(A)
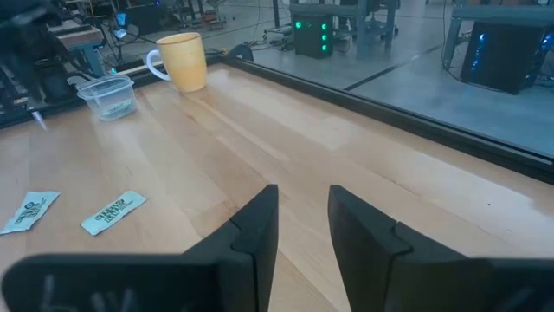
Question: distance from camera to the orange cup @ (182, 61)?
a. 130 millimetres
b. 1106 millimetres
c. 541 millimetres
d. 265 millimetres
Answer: c

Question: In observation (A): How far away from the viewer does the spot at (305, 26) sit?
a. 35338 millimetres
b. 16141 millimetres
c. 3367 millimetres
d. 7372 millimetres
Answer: c

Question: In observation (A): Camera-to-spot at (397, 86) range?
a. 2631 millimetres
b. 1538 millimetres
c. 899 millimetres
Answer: a

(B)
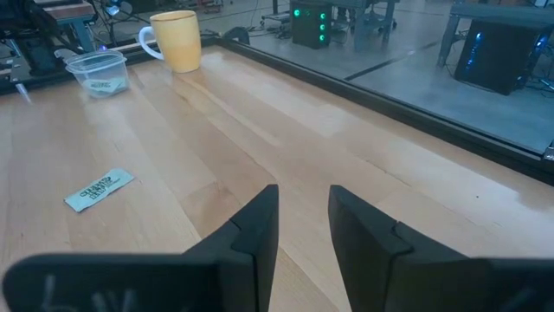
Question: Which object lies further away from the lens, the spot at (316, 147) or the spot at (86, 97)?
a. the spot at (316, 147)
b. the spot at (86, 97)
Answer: b

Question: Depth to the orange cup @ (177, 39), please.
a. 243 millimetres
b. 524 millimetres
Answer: b

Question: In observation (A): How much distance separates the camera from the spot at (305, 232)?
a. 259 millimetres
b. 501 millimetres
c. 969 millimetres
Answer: a

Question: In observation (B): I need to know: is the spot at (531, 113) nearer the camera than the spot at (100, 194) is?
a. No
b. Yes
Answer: a

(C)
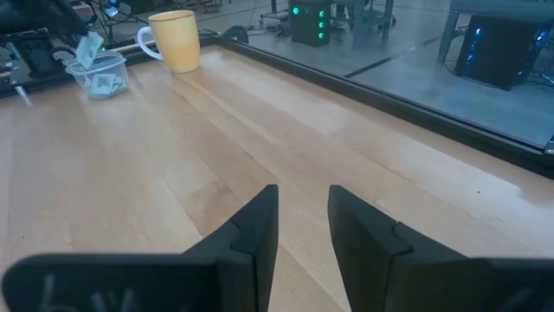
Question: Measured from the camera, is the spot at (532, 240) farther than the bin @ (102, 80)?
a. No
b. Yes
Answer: a

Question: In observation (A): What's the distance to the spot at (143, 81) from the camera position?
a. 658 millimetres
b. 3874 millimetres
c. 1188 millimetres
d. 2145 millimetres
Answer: a

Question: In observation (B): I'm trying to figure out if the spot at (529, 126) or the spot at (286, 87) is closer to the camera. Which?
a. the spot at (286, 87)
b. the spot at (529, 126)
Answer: a

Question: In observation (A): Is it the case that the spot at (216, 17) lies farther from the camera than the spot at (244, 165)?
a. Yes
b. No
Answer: a

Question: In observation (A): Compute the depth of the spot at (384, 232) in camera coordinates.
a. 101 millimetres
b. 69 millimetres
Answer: b

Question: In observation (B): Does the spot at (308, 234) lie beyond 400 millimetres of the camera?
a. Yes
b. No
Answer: b

